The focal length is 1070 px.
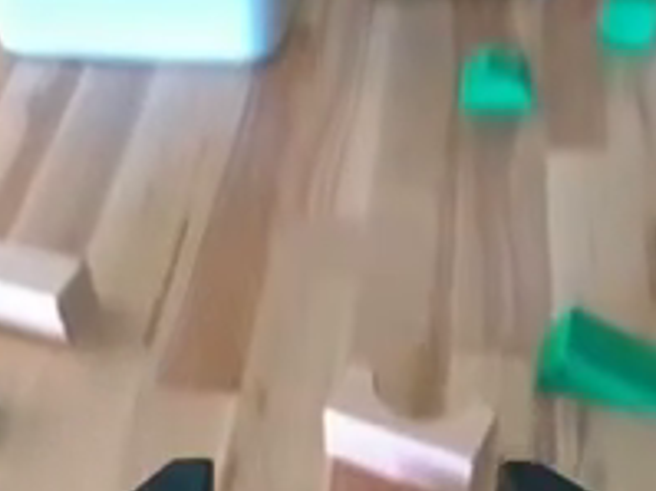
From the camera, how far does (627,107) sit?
589 millimetres

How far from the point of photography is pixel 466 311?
0.485 metres

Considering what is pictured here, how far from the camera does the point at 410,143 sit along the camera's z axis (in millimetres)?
576

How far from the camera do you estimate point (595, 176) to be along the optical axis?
0.549 m

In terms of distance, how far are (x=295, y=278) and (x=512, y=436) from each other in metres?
0.132

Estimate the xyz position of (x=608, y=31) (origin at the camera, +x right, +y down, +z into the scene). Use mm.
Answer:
(161, -123, 639)

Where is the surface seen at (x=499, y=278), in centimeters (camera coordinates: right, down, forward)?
(7.9, 1.6, 50.0)

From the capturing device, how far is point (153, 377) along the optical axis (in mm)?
463

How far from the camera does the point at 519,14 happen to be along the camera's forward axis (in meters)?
0.663

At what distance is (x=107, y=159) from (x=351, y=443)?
9.45 inches

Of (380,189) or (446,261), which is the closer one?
(446,261)

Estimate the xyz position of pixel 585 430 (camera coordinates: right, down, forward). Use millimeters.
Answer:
(104, 75, 434)

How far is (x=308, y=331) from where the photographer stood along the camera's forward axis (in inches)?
18.89

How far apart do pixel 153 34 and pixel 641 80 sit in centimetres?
27.8

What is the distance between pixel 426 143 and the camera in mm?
575

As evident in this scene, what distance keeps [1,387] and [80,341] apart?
0.041 m

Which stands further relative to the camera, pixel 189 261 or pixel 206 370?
pixel 189 261

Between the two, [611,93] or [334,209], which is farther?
[611,93]

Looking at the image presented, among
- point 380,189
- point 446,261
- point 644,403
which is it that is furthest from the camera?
point 380,189

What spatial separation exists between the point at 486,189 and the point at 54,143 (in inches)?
9.30

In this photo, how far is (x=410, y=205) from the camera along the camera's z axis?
0.538m

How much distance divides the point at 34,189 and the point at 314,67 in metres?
0.179

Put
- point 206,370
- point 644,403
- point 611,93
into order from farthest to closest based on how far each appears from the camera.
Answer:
point 611,93
point 206,370
point 644,403
